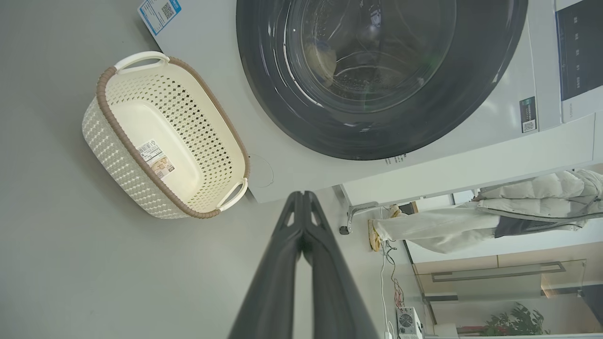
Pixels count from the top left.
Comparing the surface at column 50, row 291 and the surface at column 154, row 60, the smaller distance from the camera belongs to the surface at column 50, row 291.
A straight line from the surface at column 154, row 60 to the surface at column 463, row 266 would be 495cm long.
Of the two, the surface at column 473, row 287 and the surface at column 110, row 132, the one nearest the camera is the surface at column 110, row 132.
